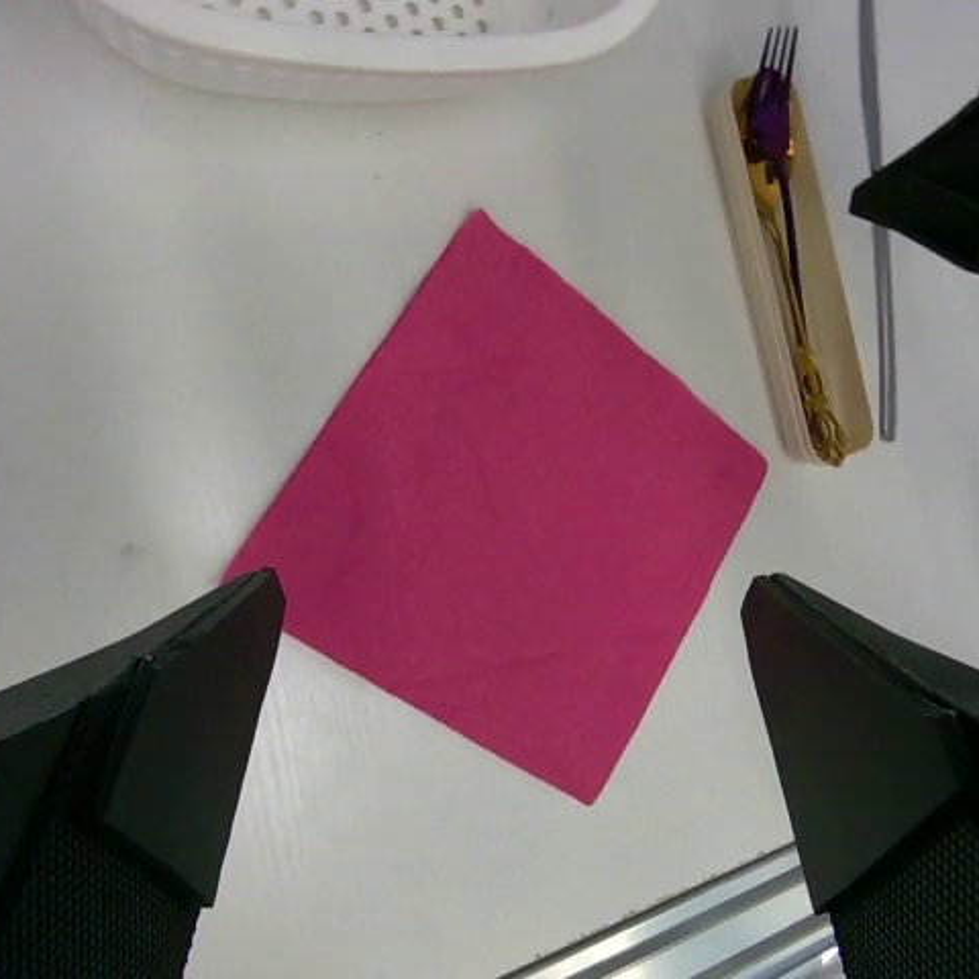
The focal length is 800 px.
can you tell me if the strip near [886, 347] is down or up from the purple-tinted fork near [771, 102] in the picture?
down

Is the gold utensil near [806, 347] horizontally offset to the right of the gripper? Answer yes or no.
yes

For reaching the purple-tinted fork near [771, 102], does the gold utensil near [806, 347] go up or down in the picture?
up

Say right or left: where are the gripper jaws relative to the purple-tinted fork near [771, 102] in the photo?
left

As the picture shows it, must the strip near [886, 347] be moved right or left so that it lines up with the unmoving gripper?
left

